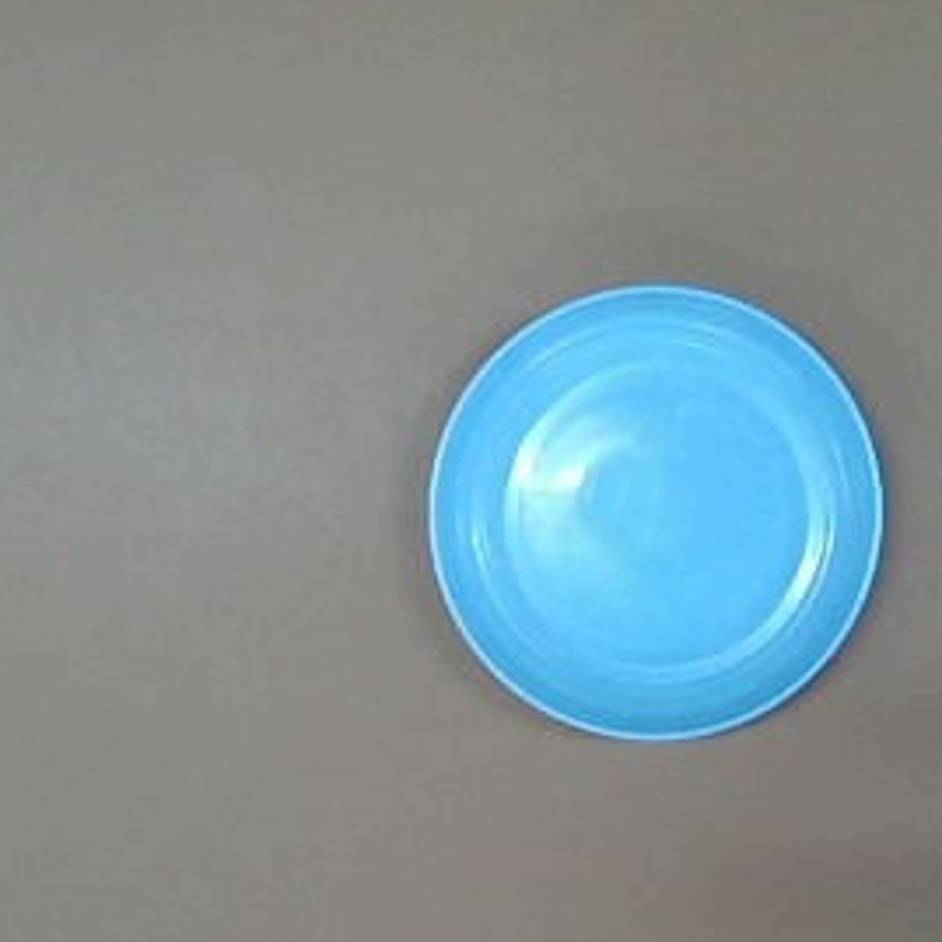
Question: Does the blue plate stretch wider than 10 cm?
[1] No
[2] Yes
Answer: [2] Yes

